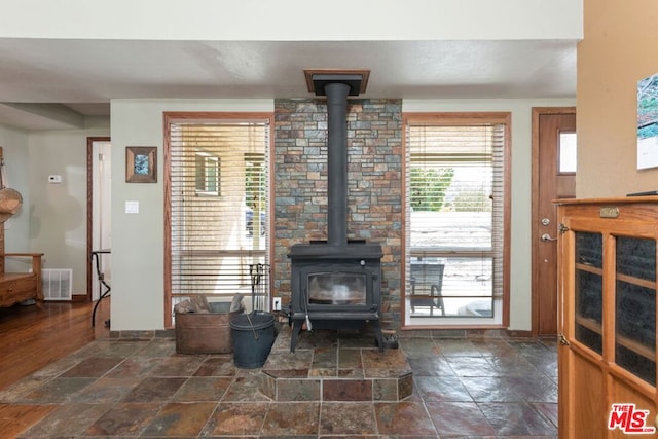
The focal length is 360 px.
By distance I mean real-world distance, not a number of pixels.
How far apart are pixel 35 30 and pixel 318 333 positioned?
8.88 ft

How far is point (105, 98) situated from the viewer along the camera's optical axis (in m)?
3.21

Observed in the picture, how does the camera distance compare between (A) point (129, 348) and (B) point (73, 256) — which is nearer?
(A) point (129, 348)

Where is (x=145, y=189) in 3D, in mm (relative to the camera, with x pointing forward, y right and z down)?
(3270, -1686, -274)

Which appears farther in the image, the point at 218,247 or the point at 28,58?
the point at 218,247

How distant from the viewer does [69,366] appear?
271 centimetres

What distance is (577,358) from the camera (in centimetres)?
140

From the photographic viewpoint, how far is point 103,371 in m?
2.62

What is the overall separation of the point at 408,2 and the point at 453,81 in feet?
2.93

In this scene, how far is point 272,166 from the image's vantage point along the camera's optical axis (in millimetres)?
3244

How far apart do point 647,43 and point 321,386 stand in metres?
2.38

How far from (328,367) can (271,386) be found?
0.38m

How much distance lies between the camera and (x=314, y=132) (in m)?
3.23

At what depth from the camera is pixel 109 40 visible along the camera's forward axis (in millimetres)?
2082

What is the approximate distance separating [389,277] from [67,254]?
165 inches

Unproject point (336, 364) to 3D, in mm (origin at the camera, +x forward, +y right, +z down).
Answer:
(2377, 52, 968)

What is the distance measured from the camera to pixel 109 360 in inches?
111

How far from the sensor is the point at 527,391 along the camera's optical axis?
2.34m

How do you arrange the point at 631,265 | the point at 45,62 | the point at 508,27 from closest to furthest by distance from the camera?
the point at 631,265, the point at 508,27, the point at 45,62

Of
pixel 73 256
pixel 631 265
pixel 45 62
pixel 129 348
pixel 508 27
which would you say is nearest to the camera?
pixel 631 265

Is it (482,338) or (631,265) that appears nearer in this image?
(631,265)

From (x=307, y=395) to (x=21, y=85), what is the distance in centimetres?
331

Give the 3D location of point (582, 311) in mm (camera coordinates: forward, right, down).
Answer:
(1380, 983, 355)
